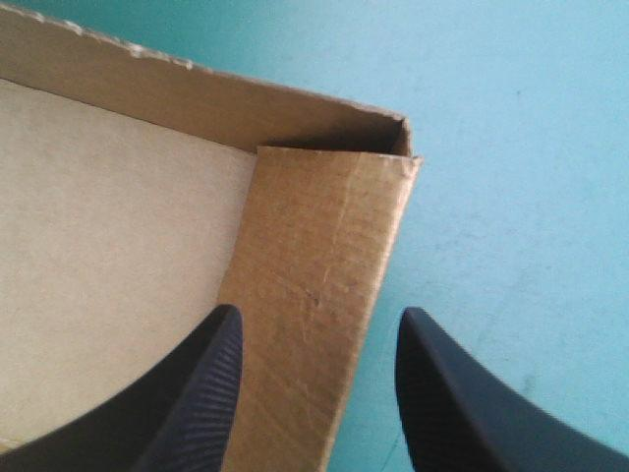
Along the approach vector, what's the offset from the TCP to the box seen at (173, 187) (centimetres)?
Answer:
Approximately 11.8 centimetres.
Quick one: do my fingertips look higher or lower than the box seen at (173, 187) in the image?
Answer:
Lower.
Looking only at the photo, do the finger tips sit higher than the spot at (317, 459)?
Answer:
Yes.
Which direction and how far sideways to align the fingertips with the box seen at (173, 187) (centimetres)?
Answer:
Left 6.9 centimetres.
